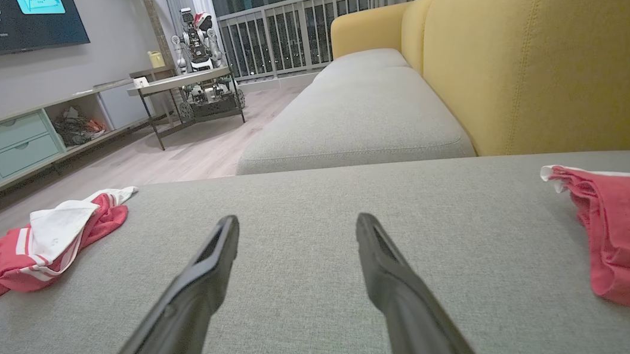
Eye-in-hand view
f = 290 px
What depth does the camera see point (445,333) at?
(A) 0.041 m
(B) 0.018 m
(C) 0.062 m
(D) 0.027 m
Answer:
(C) 0.062 m
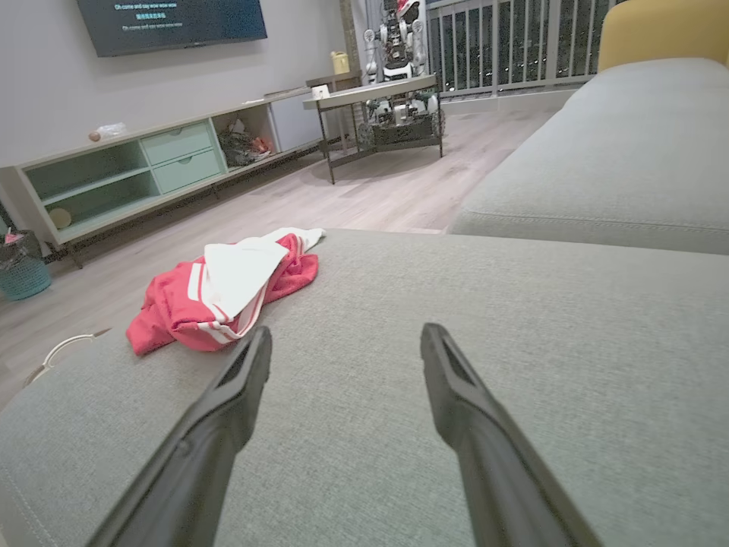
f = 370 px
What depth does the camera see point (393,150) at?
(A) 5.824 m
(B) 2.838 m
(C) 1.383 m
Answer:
(B) 2.838 m
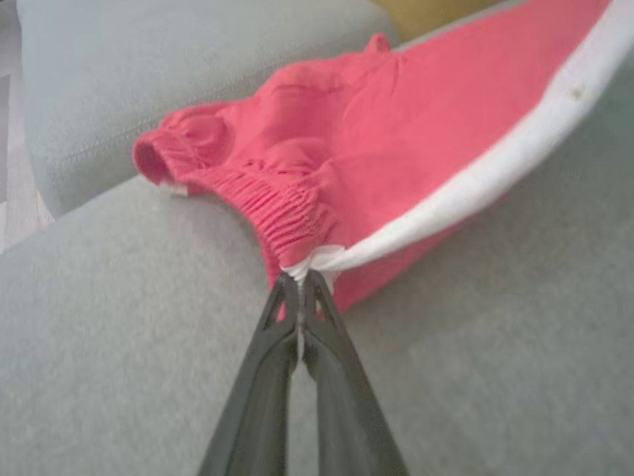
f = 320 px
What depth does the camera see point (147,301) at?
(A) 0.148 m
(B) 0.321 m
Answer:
(A) 0.148 m
